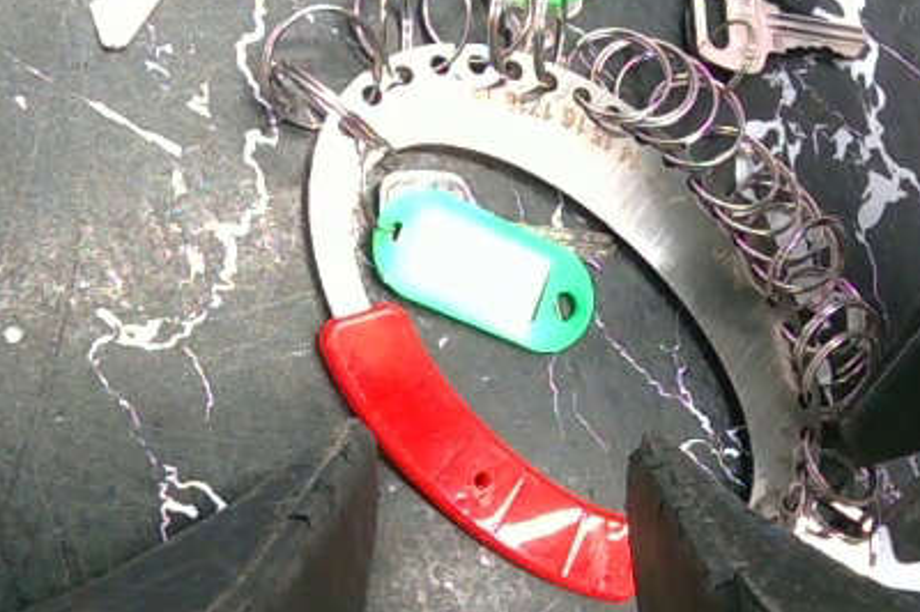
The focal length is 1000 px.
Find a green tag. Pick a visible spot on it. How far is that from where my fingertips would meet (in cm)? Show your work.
Where the fingertips would meet: pixel (497, 448), depth ≈ 14.9 cm
Green tag: pixel (461, 261), depth ≈ 19.4 cm
Forward = object depth − fingertip depth = 19.4 − 14.9 = 4.5 cm
Right of the fingertips ≈ -0.8 cm
Down from the fingertips ≈ -3.1 cm
Total distance = √(forward² + right² + down²) = √(4.5² + (-0.8)² + (-3.1)²) = 5.5 cm
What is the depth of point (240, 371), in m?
0.18
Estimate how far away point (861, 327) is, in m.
0.24
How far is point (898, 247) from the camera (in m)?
0.25
